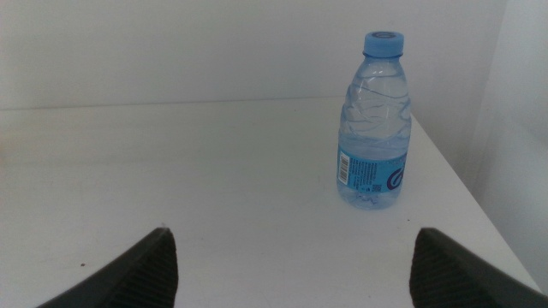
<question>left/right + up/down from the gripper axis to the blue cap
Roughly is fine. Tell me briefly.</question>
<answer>Roughly 3 inches right and 2 inches up.</answer>
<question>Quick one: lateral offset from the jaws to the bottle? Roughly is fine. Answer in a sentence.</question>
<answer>That's 3 inches right.</answer>
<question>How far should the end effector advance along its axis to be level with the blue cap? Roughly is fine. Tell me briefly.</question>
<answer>Estimated 9 inches.</answer>
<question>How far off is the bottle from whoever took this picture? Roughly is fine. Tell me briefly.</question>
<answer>Roughly 13 inches.</answer>
